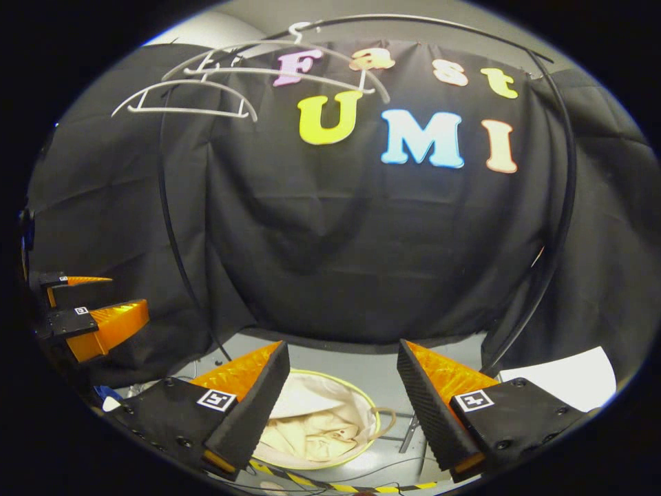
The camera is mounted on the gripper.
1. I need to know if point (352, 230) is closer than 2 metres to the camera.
yes
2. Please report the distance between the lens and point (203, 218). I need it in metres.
0.984
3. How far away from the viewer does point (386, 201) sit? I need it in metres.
0.840
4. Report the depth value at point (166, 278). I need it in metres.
0.781
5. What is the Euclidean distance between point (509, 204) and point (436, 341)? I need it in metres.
0.908
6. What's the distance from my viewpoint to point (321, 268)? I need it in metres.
0.963
